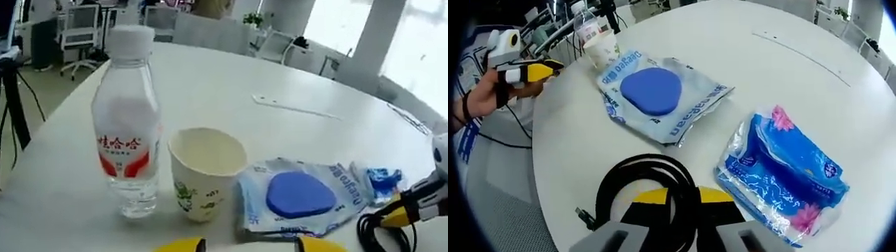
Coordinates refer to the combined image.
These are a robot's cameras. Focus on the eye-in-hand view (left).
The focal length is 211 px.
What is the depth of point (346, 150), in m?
0.46
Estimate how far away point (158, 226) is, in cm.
19.1
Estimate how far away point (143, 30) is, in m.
0.10
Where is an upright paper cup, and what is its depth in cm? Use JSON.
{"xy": [206, 174], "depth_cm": 16.2}
